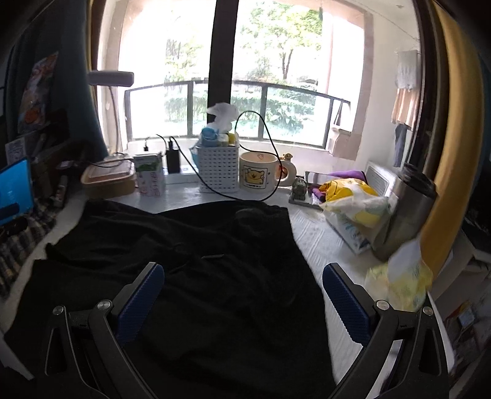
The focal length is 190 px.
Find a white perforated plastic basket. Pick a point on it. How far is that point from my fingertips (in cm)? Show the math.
Where the fingertips would meet: pixel (245, 261), depth ~ 12.9 cm
White perforated plastic basket: pixel (217, 162), depth ~ 41.1 cm
Forward = object depth - fingertip depth = 41.1 - 12.9 = 28.2 cm
Right of the fingertips ~ -6.0 cm
Down from the fingertips ~ -14.2 cm
Distance = sqrt(forward**2 + right**2 + down**2) = sqrt(28.2**2 + (-6.0)**2 + (-14.2)**2) = 32.1 cm
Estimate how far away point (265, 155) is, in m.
0.476
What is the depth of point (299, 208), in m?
0.408
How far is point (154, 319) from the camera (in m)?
0.169
